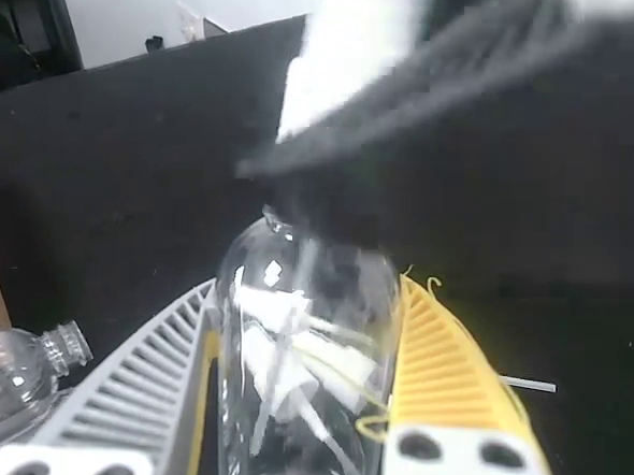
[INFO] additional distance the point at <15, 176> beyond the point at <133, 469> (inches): 10.1
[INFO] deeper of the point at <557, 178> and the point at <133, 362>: point at <557, 178>
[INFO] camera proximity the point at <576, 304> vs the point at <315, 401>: point at <315, 401>
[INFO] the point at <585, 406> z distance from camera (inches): 8.6
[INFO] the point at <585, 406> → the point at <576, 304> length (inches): 2.4
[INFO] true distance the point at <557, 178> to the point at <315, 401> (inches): 11.8
